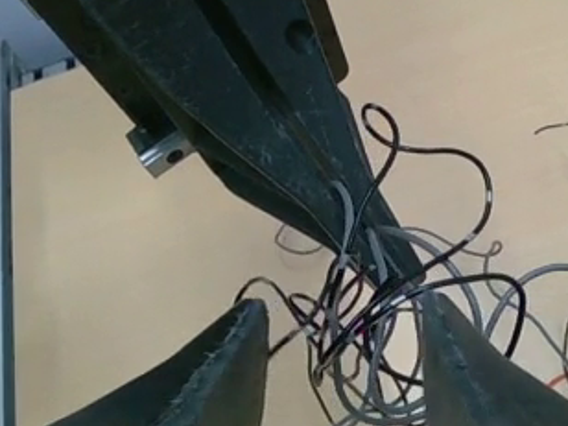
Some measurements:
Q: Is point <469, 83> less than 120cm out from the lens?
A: Yes
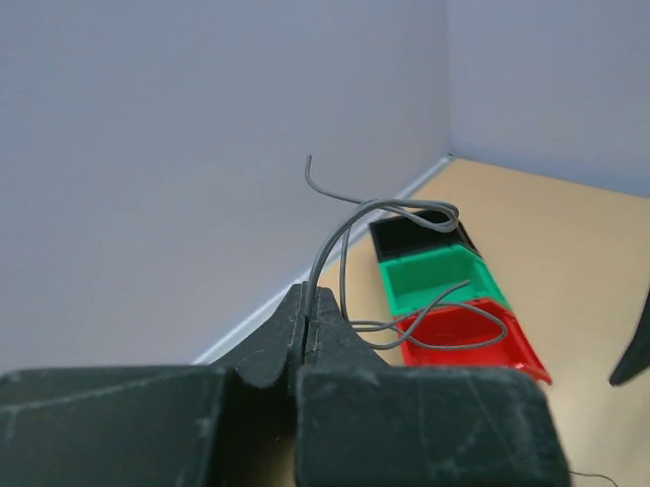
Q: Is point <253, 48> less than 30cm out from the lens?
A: No
